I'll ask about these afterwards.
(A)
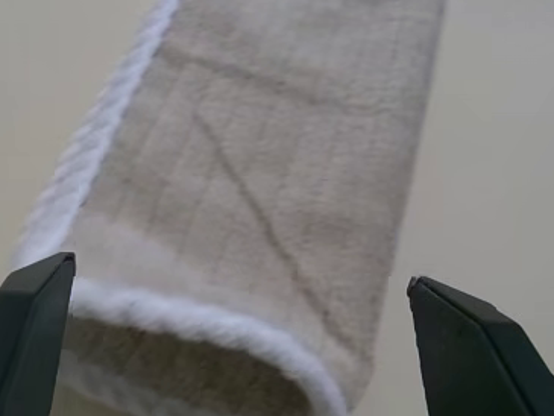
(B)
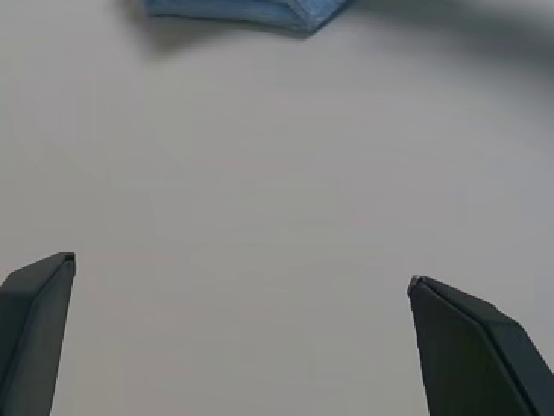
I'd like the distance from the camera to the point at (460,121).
333 mm
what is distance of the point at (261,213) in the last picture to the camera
297 mm
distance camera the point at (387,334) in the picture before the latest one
205 mm
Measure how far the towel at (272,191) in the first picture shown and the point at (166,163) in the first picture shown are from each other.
38 mm
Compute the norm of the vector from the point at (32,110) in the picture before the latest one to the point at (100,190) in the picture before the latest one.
60 mm
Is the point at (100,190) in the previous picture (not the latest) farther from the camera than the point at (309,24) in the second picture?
no
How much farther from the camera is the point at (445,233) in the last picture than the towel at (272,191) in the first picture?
68 mm
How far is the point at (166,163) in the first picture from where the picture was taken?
210 mm
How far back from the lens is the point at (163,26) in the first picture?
243 mm
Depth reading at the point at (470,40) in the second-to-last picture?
278 mm
